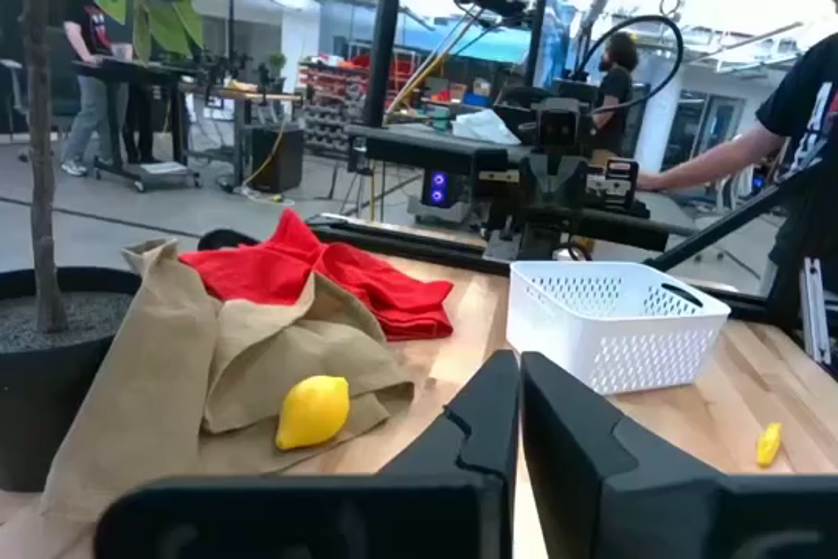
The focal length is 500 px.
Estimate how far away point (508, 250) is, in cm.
84.8
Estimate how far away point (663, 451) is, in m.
0.064
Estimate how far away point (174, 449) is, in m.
0.260
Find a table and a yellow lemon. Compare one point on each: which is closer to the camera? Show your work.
Table: pixel (810, 396), depth ≈ 50.6 cm
Yellow lemon: pixel (314, 412), depth ≈ 32.5 cm
Compare the depths: 32.5 < 50.6
Answer: yellow lemon
